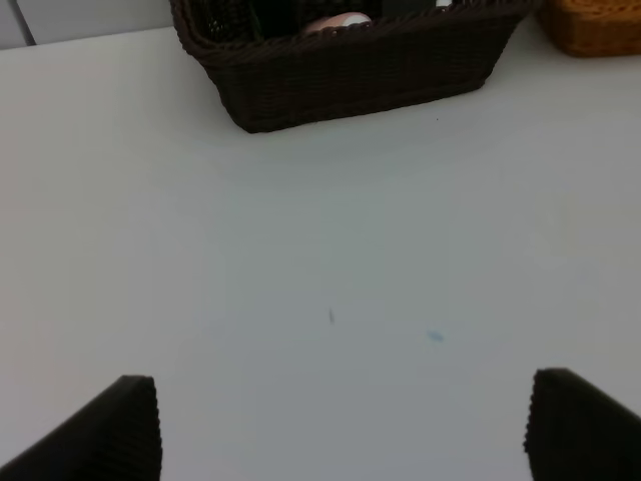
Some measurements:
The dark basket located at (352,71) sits thirty-nine centimetres from the gripper's fingertips.
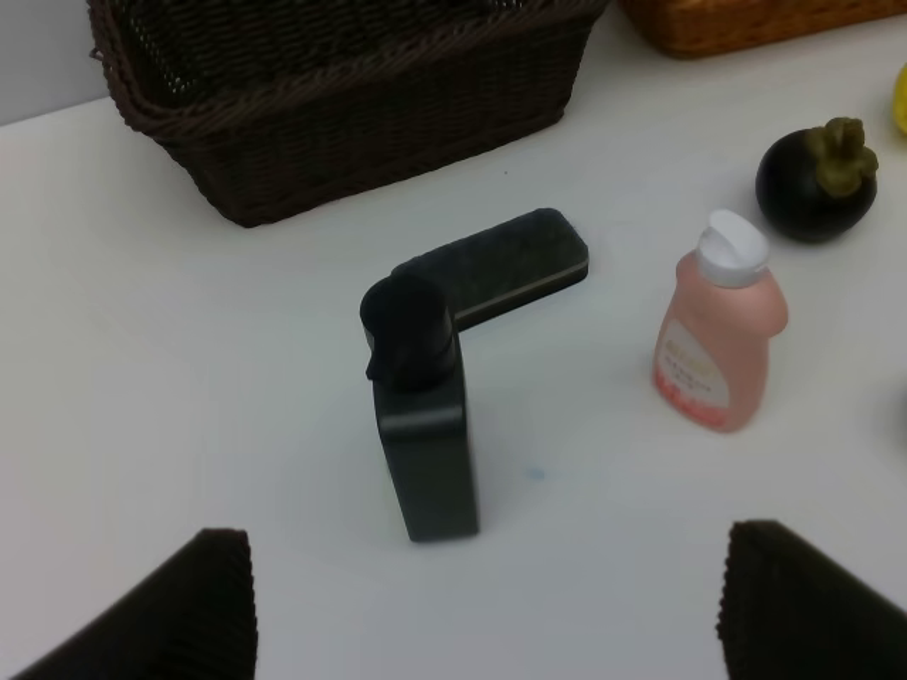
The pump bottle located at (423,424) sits fifteen centimetres from the gripper's fingertips.
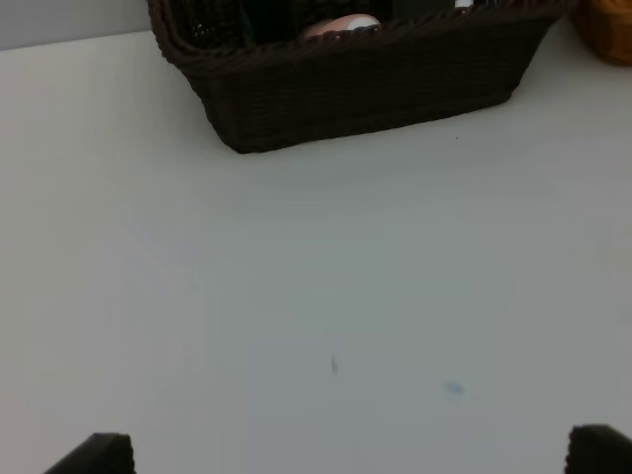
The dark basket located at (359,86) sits thirty-nine centimetres from the gripper's fingertips.
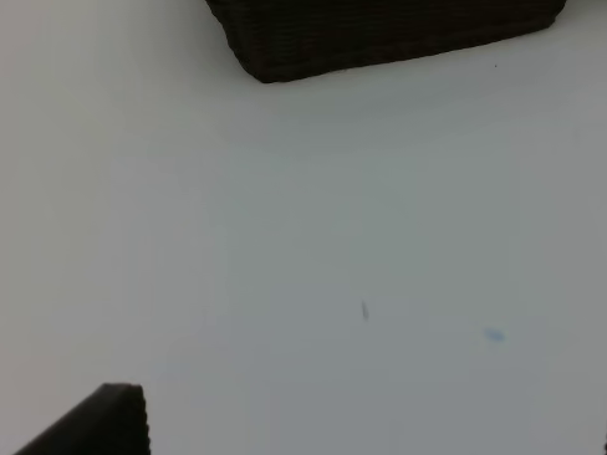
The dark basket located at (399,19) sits forty centimetres from the gripper's fingertips.
